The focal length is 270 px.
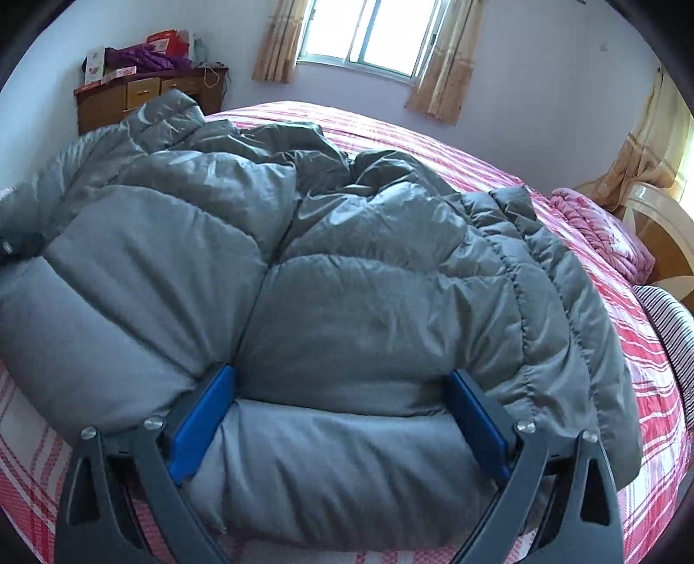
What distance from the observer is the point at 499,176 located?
0.849 m

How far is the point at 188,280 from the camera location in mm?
97

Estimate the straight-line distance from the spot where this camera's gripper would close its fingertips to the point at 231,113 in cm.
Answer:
76.9

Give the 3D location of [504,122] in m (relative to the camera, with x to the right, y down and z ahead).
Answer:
(1.293, -1.361, 1.444)

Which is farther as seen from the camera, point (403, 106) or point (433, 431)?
point (403, 106)

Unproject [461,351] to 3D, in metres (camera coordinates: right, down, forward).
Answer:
(0.055, 0.025, 0.108)

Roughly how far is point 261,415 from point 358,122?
0.999 meters

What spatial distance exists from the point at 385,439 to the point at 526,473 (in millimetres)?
51

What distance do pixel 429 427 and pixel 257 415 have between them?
2.56 inches

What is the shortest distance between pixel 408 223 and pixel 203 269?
0.101 m

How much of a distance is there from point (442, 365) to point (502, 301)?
0.169ft

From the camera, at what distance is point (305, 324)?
0.339 feet

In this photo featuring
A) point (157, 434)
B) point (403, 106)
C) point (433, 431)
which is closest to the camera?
point (157, 434)

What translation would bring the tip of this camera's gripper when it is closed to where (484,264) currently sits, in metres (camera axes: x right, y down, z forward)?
(0.079, -0.054, 0.002)

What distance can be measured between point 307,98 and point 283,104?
102.8cm

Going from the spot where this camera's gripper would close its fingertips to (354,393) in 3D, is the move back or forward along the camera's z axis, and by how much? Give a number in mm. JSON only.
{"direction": "back", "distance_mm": 33}

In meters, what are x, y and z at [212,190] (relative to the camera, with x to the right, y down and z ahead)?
(-0.064, -0.053, 0.116)

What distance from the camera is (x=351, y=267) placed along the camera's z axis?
114mm

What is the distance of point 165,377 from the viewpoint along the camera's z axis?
7.8cm

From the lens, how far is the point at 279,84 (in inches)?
61.69

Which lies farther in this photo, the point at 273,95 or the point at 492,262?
the point at 273,95

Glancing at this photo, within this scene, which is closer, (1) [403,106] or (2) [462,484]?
(2) [462,484]

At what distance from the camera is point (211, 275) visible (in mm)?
103

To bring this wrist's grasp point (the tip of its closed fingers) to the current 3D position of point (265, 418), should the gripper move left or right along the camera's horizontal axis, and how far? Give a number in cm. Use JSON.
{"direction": "left", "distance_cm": 2.8}

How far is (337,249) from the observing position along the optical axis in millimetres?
121

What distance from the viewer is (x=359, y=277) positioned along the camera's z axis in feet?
0.366

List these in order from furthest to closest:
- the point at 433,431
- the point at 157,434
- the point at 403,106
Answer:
the point at 403,106
the point at 433,431
the point at 157,434
